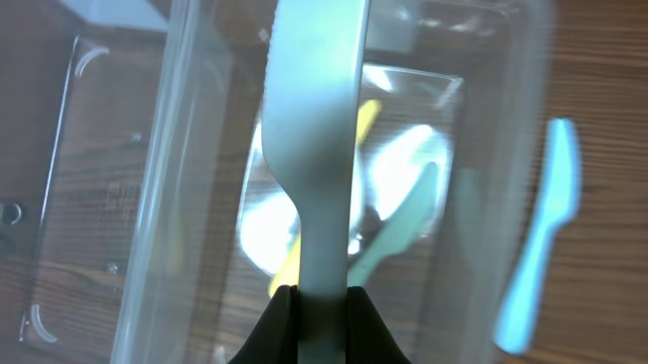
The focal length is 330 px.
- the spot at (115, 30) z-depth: 29 centimetres
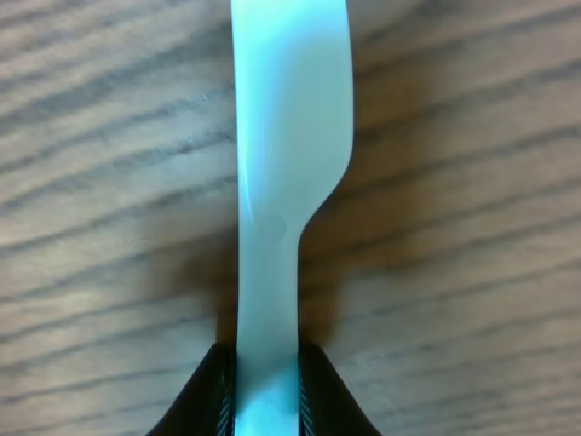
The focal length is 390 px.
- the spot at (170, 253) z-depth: 9 centimetres
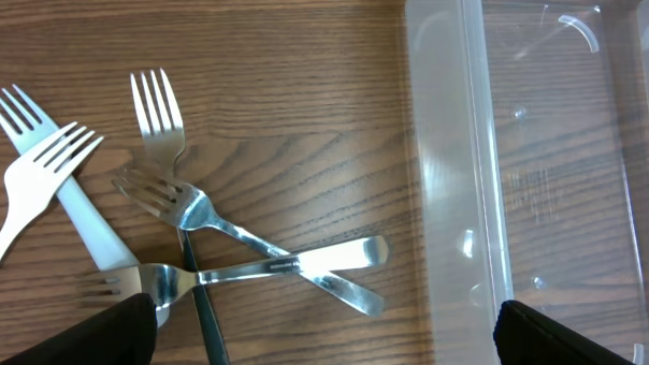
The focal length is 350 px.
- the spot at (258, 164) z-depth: 22 centimetres
